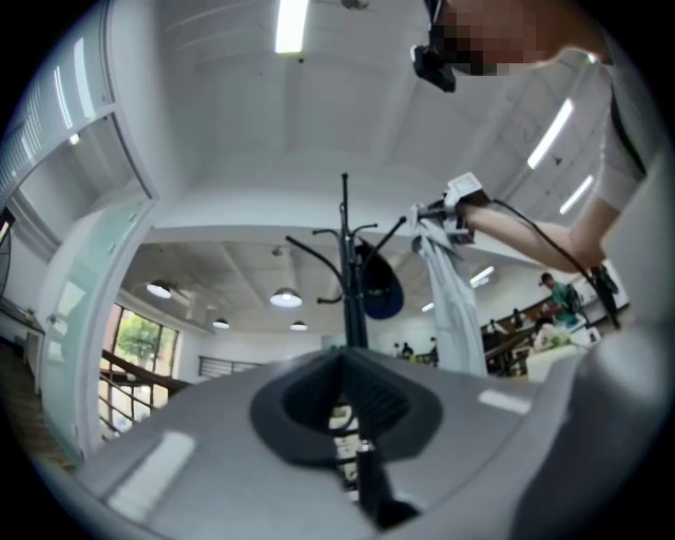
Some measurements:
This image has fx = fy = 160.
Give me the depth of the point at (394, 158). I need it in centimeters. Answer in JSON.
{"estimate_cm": 211}

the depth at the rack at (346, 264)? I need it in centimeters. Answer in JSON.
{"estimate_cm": 46}

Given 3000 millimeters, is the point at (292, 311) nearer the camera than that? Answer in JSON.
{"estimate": false}

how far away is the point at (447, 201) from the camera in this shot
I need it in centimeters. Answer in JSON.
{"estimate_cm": 30}

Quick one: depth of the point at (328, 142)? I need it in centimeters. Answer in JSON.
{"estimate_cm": 189}

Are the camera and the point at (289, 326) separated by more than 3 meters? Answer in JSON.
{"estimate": true}

